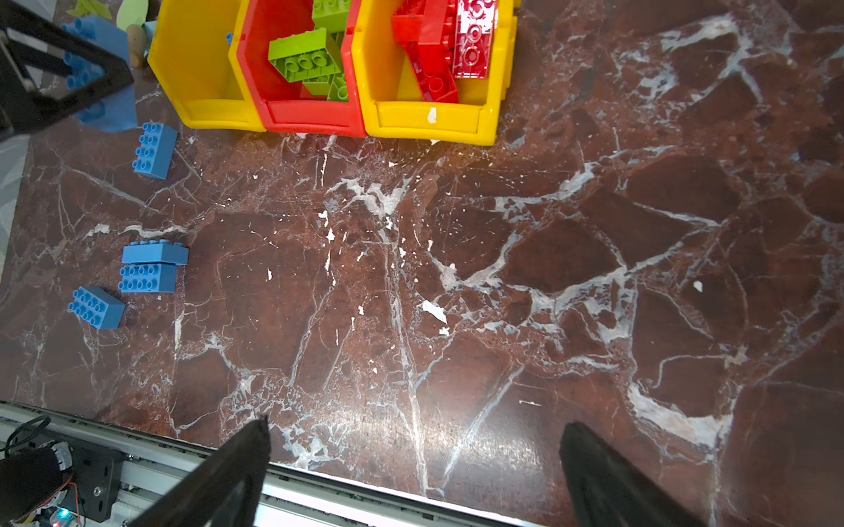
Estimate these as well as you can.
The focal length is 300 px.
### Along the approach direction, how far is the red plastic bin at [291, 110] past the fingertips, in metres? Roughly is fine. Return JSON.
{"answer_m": 0.27}

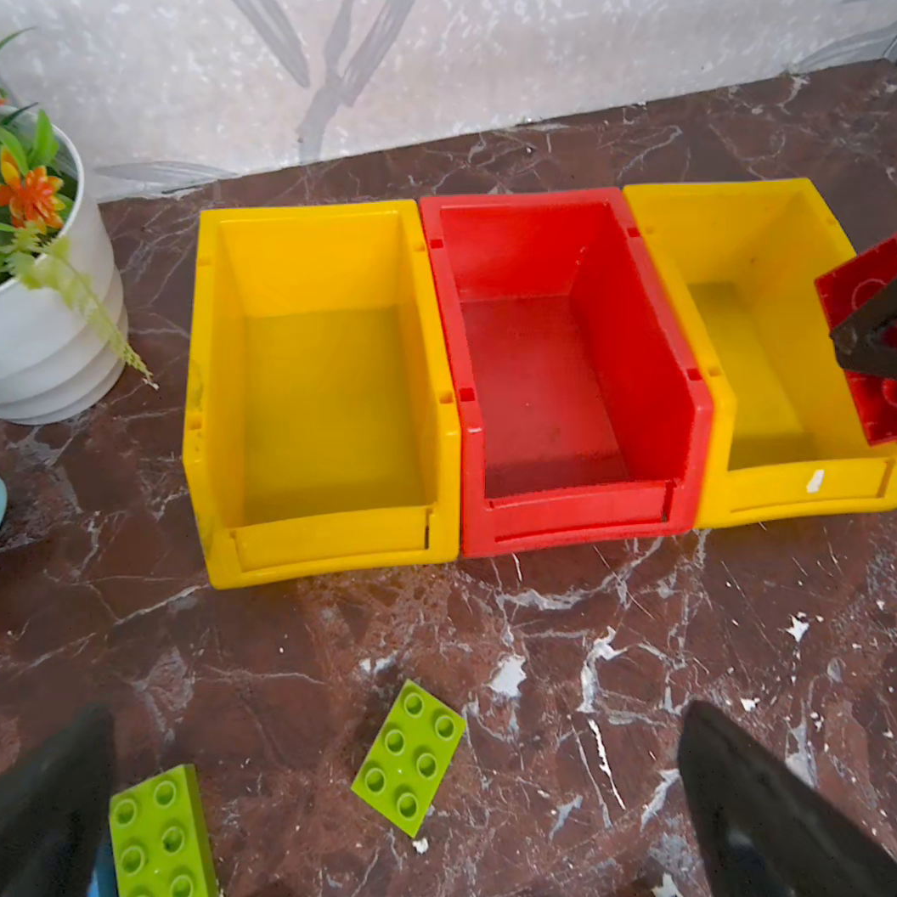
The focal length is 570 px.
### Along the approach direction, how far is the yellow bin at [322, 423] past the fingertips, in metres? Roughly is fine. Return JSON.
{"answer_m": 0.24}

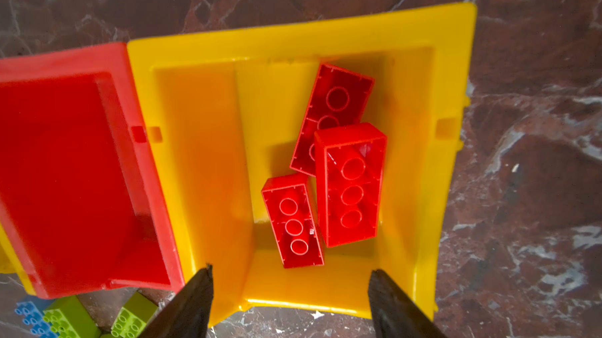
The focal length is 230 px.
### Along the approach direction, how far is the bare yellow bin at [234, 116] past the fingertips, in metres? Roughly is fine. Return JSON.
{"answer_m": 0.09}

